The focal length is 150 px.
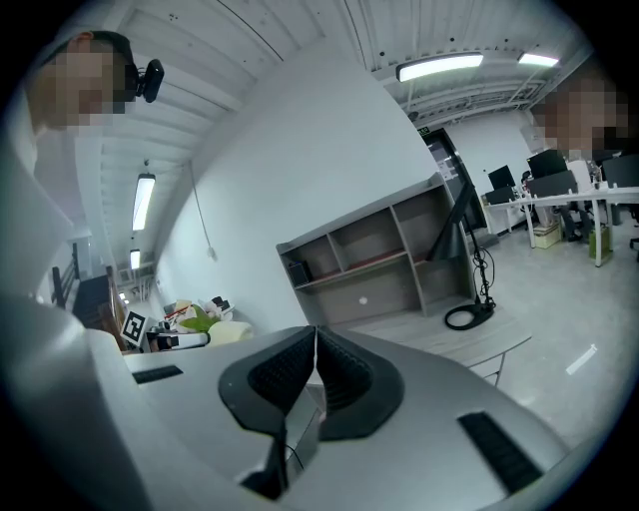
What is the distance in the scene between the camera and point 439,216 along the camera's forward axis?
0.622m

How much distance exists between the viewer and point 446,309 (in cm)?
57.0

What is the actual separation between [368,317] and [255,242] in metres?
0.973

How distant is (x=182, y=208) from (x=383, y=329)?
2595mm

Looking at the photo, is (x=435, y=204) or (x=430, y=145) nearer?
(x=435, y=204)

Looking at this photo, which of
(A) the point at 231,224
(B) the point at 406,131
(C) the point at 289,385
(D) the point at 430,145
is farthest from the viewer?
(D) the point at 430,145

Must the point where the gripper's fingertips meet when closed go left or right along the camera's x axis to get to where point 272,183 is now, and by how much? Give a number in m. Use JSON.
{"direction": "left", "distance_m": 0.325}

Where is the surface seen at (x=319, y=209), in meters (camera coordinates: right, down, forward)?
(-0.005, -0.261, 0.868)

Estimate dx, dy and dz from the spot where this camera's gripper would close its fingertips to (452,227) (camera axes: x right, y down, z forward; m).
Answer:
(0.467, -0.144, 0.313)

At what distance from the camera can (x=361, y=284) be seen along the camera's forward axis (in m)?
0.838

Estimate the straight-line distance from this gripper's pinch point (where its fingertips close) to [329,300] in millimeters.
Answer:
865

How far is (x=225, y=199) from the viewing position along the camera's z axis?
47.17 inches

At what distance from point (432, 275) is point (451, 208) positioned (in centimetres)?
35.9

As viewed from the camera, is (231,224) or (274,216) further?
(231,224)

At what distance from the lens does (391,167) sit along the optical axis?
2.221ft

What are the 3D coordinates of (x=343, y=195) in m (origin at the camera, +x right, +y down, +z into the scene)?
(0.133, -0.323, 0.798)

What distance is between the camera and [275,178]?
0.953 meters

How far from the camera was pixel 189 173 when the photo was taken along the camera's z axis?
142.9 centimetres

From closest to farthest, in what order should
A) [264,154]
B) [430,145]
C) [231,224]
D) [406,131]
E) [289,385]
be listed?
[289,385] → [406,131] → [264,154] → [231,224] → [430,145]

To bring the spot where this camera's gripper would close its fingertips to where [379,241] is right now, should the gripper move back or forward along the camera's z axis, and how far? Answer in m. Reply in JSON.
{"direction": "forward", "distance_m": 0.655}

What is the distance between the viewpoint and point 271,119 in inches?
35.15

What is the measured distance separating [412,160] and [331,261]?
28.03 inches

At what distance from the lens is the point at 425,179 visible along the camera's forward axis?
624 millimetres

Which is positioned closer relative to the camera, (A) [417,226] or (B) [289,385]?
(B) [289,385]

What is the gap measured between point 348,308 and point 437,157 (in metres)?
3.790

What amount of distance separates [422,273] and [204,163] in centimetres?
220.6

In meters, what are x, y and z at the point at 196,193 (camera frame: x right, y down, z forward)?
(-1.437, -0.701, 1.397)
